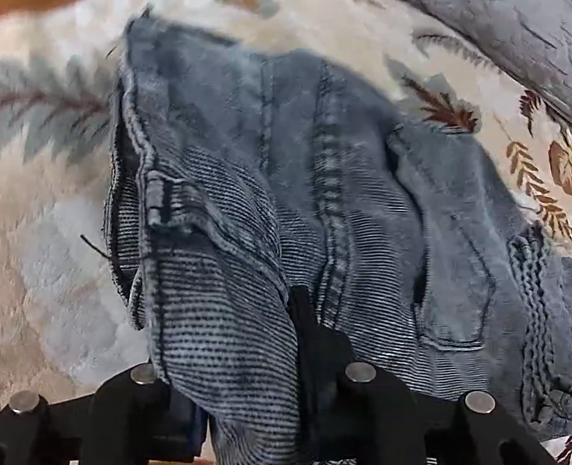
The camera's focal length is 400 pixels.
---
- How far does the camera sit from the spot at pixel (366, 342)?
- Maybe 16 cm.
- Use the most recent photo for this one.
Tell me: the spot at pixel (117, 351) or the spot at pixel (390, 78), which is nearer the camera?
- It's the spot at pixel (117, 351).
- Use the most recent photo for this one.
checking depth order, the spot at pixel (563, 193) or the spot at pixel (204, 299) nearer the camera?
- The spot at pixel (204, 299) is in front.
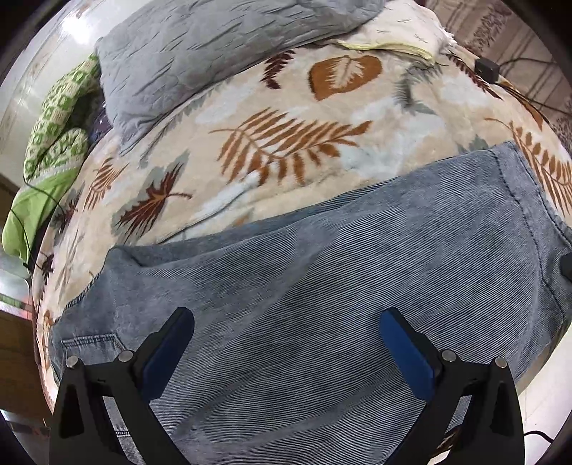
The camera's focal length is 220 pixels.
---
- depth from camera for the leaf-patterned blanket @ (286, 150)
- 20 cm, roughly.
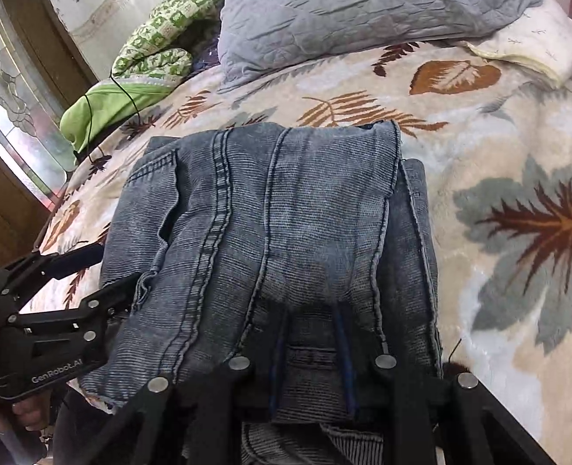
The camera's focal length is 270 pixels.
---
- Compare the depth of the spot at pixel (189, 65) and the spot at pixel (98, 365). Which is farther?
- The more distant is the spot at pixel (189, 65).
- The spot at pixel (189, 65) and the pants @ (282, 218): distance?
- It comes to 67 cm.
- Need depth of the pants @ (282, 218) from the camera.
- That's 14 cm.
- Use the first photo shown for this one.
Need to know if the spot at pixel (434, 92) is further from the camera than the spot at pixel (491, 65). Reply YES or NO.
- NO
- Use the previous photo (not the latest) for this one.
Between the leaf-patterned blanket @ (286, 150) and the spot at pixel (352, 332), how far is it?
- About 17 cm apart.
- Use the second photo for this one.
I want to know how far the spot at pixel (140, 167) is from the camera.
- Somewhere near 27 cm.
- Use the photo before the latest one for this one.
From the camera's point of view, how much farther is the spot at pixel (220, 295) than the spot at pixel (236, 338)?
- My estimate is 2 cm.
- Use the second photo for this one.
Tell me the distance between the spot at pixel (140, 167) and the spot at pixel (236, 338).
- My estimate is 31 cm.
